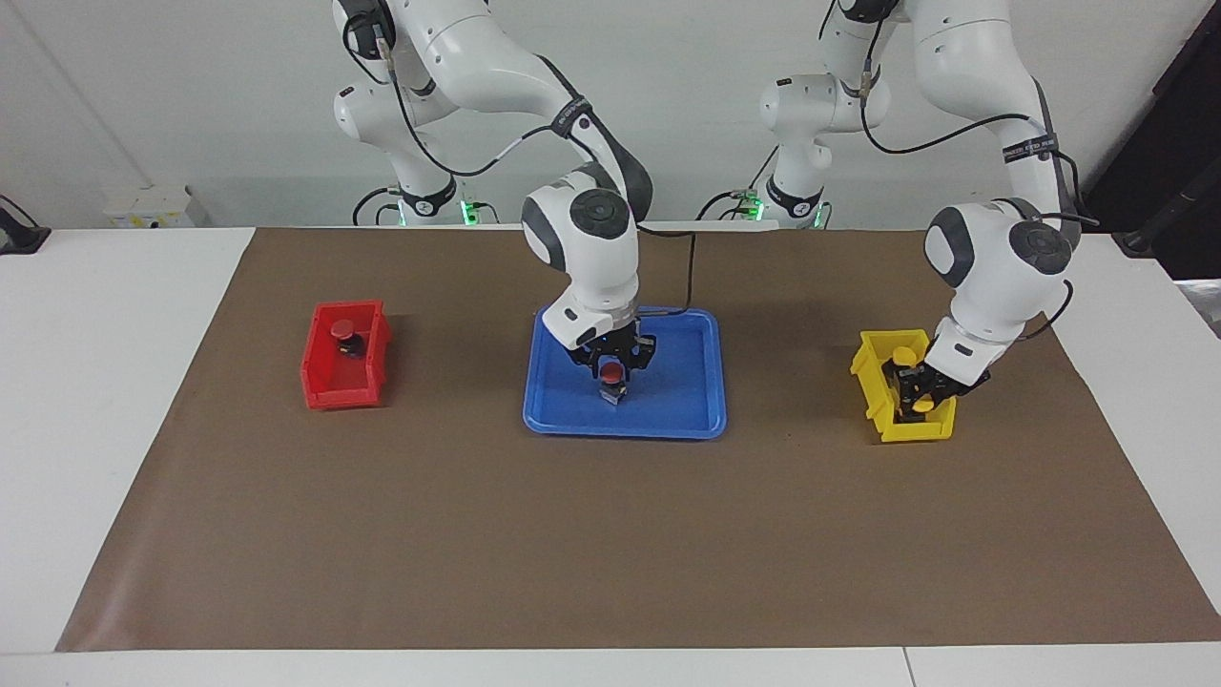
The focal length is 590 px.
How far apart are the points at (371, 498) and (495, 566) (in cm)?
22.4
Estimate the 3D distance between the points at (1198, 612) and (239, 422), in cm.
147.2
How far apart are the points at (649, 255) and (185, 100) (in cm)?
141.5
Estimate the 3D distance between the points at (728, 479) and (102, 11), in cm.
182.2
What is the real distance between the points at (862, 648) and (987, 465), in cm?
38.2
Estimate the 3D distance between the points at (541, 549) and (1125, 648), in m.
0.813
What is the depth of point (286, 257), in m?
1.182
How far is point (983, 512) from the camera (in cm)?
90.2
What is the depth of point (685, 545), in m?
0.865
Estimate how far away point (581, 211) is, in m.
0.659
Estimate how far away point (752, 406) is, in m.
1.004
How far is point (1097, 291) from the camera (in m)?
1.184
